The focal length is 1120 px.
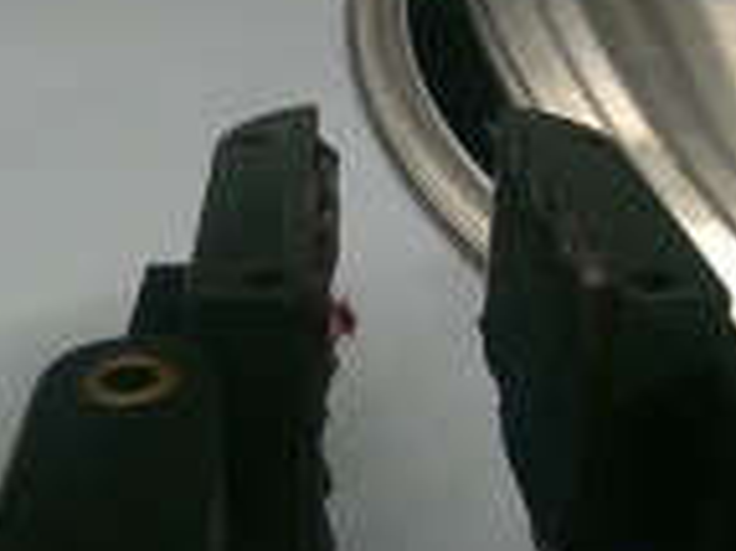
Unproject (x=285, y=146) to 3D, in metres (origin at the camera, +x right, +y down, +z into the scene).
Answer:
(-0.007, -0.011, 0.093)

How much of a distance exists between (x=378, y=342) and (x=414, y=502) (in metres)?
0.022

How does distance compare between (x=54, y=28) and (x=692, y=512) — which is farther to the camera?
(x=54, y=28)

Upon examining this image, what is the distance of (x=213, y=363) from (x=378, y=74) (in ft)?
0.337

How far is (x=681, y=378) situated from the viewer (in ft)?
0.253

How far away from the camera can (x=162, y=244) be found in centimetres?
14.8

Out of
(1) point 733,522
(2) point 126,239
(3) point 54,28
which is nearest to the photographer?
(1) point 733,522

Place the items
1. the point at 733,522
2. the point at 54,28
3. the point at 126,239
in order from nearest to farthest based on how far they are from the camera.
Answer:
the point at 733,522 < the point at 126,239 < the point at 54,28

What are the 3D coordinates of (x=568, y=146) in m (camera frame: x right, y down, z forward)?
(0.017, -0.011, 0.095)

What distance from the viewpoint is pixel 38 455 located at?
6.5cm

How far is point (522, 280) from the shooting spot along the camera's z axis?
0.297 feet

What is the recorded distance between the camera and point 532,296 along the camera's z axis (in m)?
0.088

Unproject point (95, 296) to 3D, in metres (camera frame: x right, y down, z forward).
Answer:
(-0.035, 0.002, 0.142)

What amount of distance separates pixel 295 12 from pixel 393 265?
52 millimetres

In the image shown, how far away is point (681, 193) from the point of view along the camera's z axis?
163mm

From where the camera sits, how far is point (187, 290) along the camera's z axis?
7.5 centimetres

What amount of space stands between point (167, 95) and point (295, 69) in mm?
21

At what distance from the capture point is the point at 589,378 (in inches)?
3.04

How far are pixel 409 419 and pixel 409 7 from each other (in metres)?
0.073

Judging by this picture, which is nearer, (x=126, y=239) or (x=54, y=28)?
(x=126, y=239)

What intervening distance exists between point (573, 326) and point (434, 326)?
0.218ft

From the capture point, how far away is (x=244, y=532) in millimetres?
80
